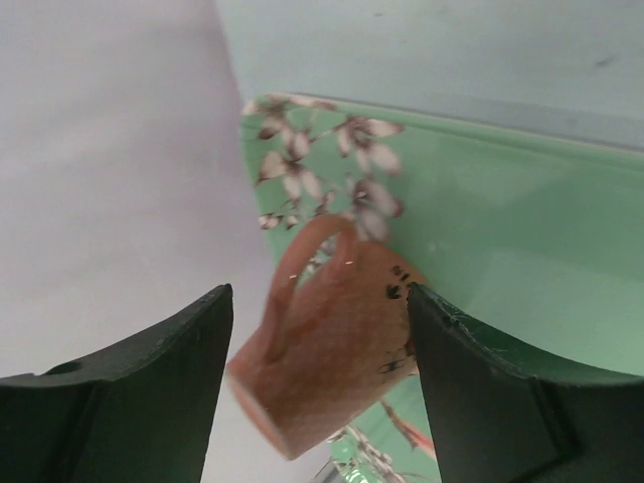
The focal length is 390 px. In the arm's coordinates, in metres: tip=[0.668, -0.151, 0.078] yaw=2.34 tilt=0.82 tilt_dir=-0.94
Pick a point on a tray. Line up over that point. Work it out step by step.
Tray: at (519, 223)
Going straight down, the gripper lands at: (344, 273)
Offset right in the picture: about 0.044 m
Offset up in the picture: about 0.030 m
Picture right, in the arm's axes = (cos(yaw), sin(yaw)) = (cos(2.34), sin(2.34)) = (-0.696, 0.718)
Picture up, in the arm's axes = (-sin(yaw), cos(yaw)) = (-0.718, -0.696)
Move = offset right * picture right + offset up * picture up = 0.044 * (-0.696, 0.718) + 0.030 * (-0.718, -0.696) = (-0.052, 0.011) m
Target = tip + move = (0.668, -0.151) + (-0.052, 0.011) = (0.616, -0.140) m
Distance to move = sqrt((-0.052)^2 + 0.011^2) = 0.053 m
Lined up to begin with (within 0.02 m)? 0.053 >= 0.02, so no
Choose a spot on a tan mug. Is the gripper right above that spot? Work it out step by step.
Tan mug: at (327, 351)
Going straight down, the gripper lands at: (344, 273)
Offset right in the picture: about 0.015 m, ignoring height (the point only appears left of the landing spot because of the viewpoint)
Offset up in the picture: about -0.013 m
Picture right, in the arm's axes = (cos(yaw), sin(yaw)) = (cos(2.34), sin(2.34)) = (-0.696, 0.718)
Picture up, in the arm's axes = (-sin(yaw), cos(yaw)) = (-0.718, -0.696)
Move = offset right * picture right + offset up * picture up = 0.015 * (-0.696, 0.718) + (-0.013) * (-0.718, -0.696) = (-0.001, 0.020) m
Target = tip + move = (0.668, -0.151) + (-0.001, 0.020) = (0.667, -0.131) m
Distance to move = sqrt((-0.001)^2 + 0.020^2) = 0.02002 m
Lined up (within 0.02 m)? 0.02002 >= 0.02, so no
